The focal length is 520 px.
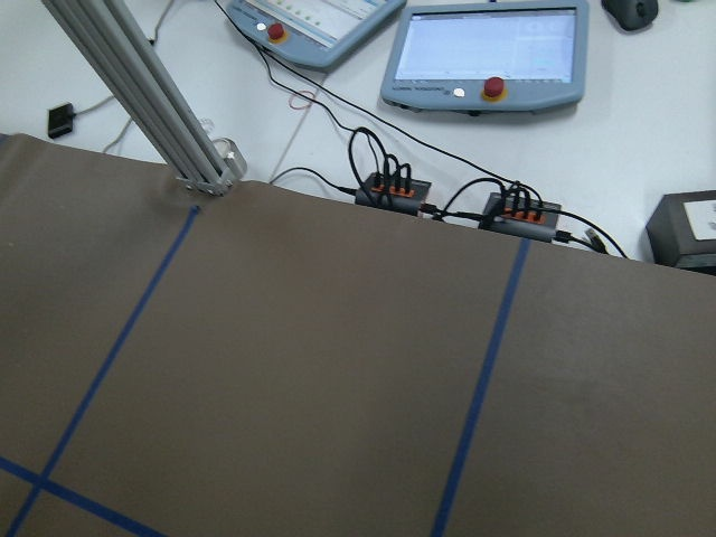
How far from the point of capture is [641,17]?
0.690m

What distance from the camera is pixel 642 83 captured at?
66.1 centimetres

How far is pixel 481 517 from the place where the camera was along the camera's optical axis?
42.4 cm

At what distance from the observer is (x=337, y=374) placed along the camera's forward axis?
500 mm

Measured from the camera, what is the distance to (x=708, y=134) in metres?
0.613

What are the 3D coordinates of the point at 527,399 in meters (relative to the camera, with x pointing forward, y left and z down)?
(0.458, -0.150, 0.118)

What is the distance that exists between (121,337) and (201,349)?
9.2 centimetres

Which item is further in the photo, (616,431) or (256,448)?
(256,448)

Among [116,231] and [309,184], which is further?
[309,184]

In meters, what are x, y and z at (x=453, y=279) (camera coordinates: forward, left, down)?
(0.517, -0.096, 0.012)

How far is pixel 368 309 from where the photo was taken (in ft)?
1.704

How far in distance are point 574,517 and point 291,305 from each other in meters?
0.317

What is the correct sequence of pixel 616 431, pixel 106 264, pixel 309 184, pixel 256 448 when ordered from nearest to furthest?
pixel 616 431 → pixel 256 448 → pixel 106 264 → pixel 309 184

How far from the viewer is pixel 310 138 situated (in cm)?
73.2

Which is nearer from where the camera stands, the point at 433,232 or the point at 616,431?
the point at 616,431

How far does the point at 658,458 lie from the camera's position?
42.5 centimetres

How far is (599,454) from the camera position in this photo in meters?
0.431

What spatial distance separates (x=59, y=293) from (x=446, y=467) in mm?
454

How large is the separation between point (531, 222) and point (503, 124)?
0.198m

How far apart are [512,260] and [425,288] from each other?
9.2cm

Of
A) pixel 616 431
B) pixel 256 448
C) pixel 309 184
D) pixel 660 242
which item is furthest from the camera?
pixel 309 184

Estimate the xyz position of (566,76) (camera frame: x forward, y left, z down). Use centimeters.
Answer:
(66.4, -26.8, -24.5)

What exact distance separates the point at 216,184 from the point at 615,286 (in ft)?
1.438
